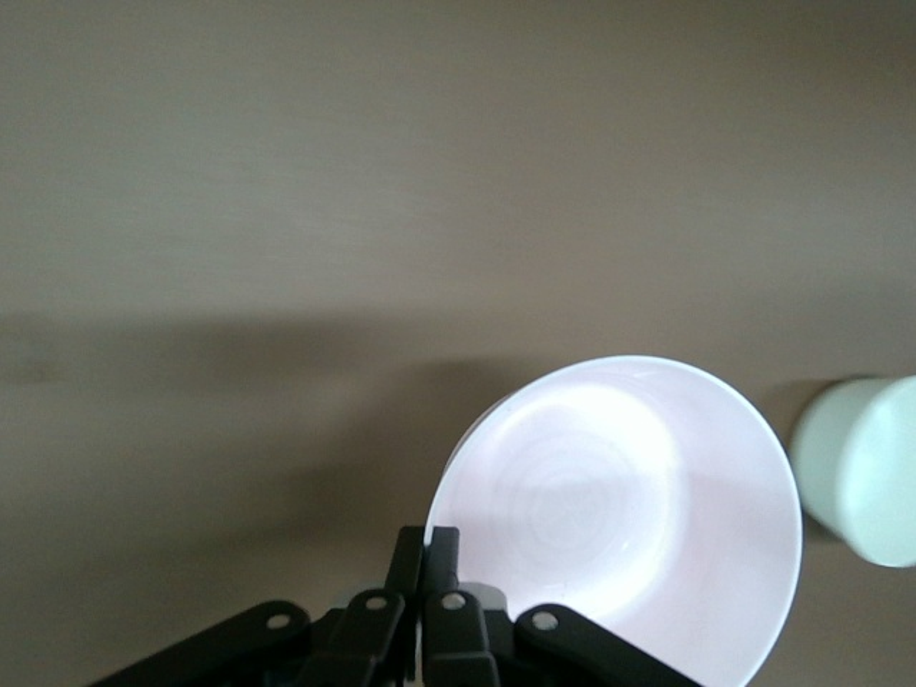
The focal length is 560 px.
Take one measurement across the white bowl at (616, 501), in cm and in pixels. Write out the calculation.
Physical size ≈ 10.8 cm
Opposite edges: (461, 441), (798, 561)
Size in the image = √((798 - 461)² + (561 - 441)²) = 358 px
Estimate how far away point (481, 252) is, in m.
0.270
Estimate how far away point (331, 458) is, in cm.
26.4
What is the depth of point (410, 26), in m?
0.244
